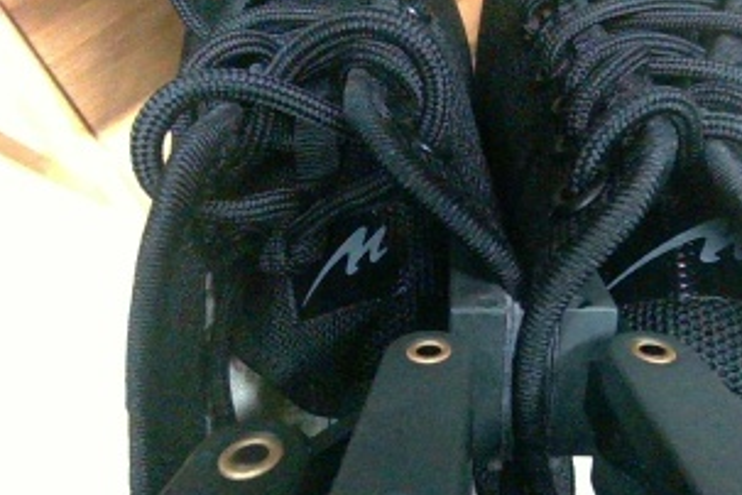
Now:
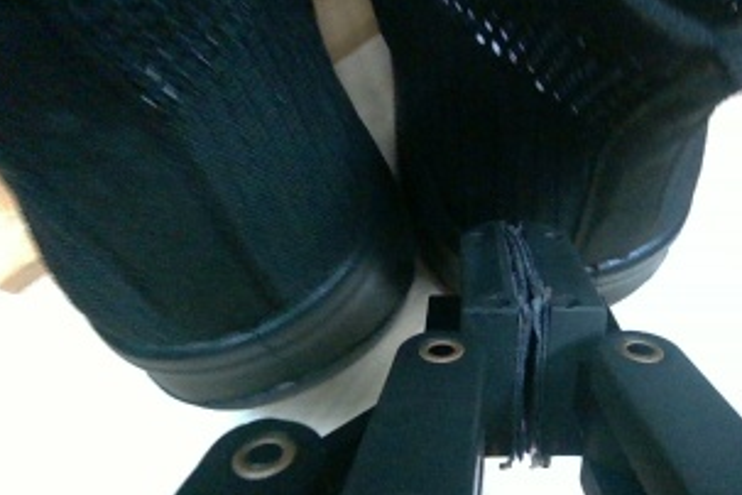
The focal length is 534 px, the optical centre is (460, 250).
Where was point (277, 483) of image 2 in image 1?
on the gripper
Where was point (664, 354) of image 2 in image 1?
on the gripper
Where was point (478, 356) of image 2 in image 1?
on the gripper
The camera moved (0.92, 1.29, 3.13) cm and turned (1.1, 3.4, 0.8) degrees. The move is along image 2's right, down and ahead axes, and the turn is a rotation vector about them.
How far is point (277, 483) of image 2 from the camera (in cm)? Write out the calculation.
Match in image 1: it moves with the camera, so can't triangulate
Depth by eye ≈ 5.5 cm
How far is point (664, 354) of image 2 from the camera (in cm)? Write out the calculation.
Match in image 1: it moves with the camera, so can't triangulate
Depth by eye ≈ 7.3 cm
